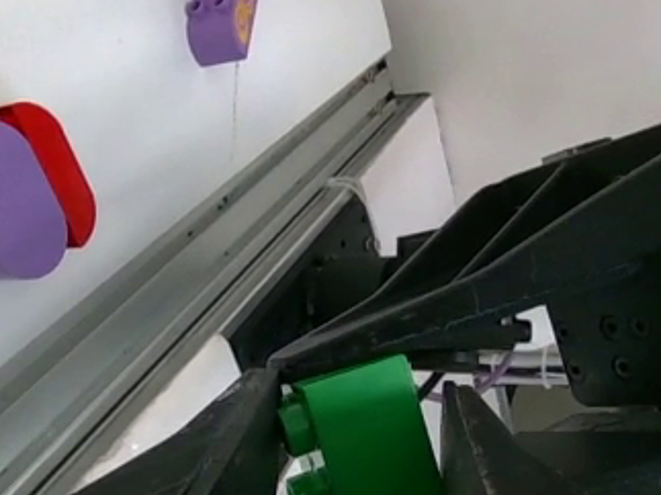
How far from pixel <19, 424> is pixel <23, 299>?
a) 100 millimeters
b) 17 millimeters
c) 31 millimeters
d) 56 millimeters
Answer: d
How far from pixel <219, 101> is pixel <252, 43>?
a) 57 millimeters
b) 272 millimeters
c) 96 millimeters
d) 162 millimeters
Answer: a
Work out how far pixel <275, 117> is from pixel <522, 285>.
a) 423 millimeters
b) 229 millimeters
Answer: a
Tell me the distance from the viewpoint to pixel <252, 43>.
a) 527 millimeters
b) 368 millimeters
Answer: a
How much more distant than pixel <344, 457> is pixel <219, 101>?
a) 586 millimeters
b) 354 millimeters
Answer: b
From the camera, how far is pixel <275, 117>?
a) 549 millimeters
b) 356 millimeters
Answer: a
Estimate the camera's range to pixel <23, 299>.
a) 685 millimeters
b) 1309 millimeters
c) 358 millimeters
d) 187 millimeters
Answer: c
